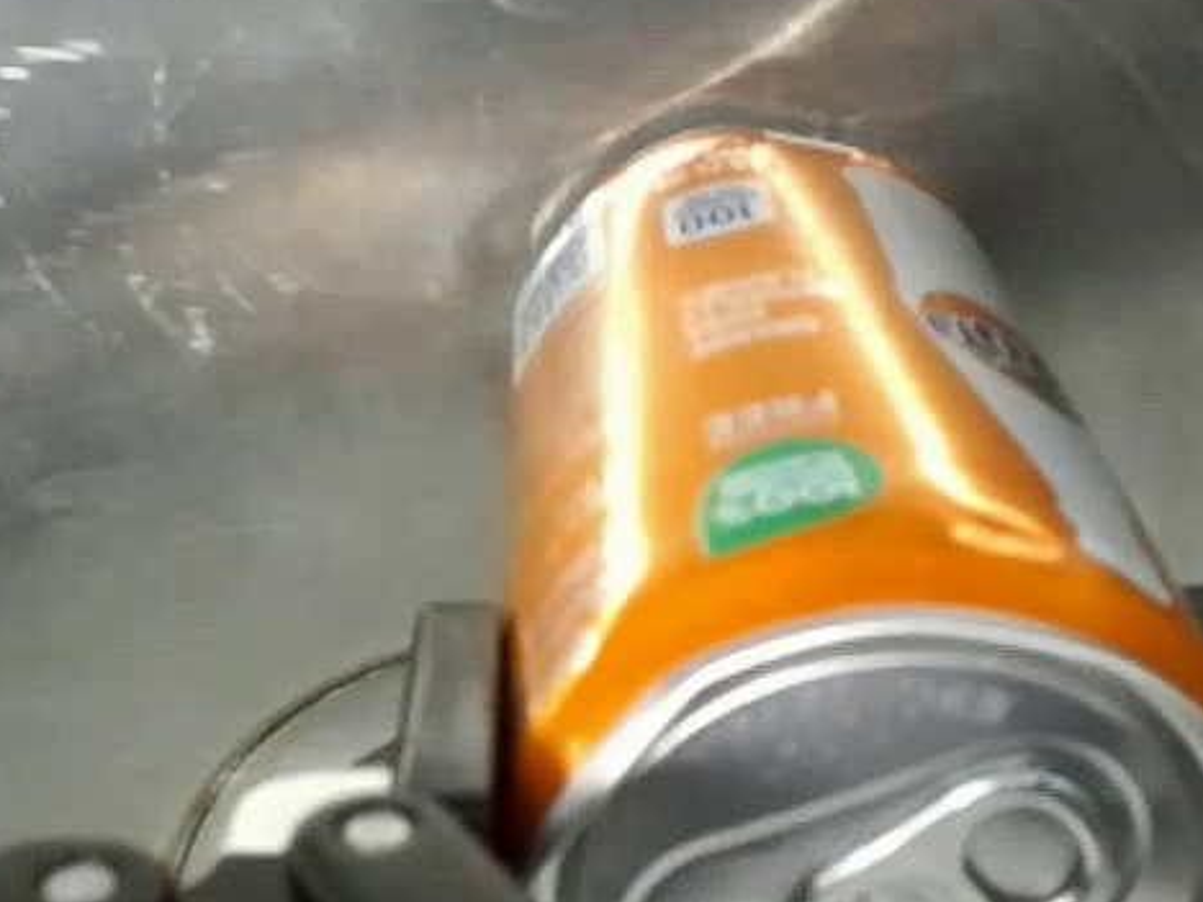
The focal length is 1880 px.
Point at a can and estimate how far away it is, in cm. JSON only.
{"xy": [880, 738], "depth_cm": 13.4}
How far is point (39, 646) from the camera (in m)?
0.252
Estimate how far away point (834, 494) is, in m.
0.140
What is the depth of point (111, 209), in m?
0.224
